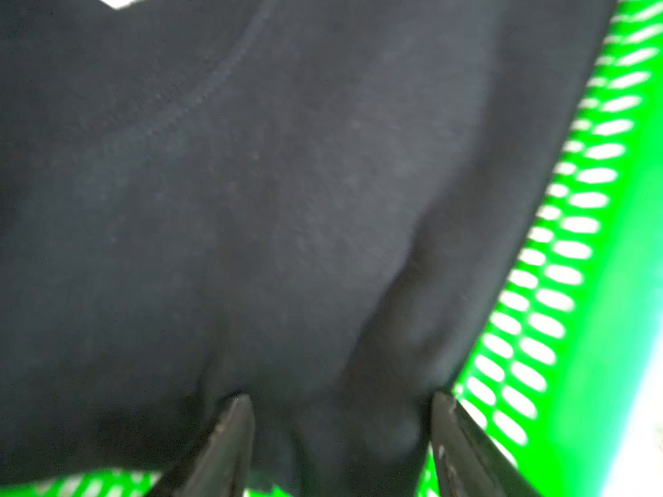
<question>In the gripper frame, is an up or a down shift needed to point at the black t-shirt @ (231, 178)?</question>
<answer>up</answer>
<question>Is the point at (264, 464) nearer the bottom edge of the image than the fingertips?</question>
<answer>yes</answer>
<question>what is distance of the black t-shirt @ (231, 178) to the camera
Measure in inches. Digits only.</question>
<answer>3.7</answer>
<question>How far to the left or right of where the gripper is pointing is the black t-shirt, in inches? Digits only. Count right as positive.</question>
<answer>-1.4</answer>
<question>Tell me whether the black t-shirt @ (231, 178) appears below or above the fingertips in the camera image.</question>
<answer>above</answer>
